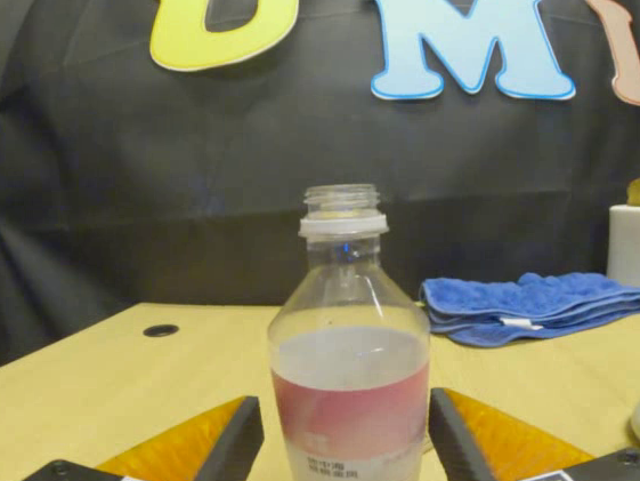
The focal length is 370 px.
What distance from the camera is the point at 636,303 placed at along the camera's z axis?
40.8 centimetres

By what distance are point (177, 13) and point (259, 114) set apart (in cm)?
36.1

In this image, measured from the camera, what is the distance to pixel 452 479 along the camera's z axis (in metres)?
0.093

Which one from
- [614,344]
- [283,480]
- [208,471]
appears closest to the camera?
[208,471]

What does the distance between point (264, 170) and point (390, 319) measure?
0.539 metres

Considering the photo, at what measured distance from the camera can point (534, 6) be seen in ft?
1.704

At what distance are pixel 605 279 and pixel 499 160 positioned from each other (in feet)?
1.015

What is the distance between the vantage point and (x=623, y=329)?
1.205 ft

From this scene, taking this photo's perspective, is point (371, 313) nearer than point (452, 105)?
Yes

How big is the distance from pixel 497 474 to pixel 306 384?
7.0cm

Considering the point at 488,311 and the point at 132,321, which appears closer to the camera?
the point at 488,311

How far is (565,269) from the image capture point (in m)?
0.581

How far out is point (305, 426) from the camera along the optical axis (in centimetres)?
11.4

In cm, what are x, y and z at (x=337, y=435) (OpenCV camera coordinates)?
(0.5, 7.6, 10.8)

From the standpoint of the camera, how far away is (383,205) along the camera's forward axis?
590 mm

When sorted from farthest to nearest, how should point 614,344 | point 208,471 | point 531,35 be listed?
point 531,35 > point 614,344 > point 208,471

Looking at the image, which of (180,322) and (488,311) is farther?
(180,322)

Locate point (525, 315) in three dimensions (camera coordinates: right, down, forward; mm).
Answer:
(279, 118, 431)

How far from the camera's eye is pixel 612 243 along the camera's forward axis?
52.6 centimetres

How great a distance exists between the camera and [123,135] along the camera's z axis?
0.628 m

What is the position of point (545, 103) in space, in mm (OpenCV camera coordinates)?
(424, -295, 547)

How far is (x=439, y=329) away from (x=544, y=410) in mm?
232

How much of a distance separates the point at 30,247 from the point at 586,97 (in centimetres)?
126.4
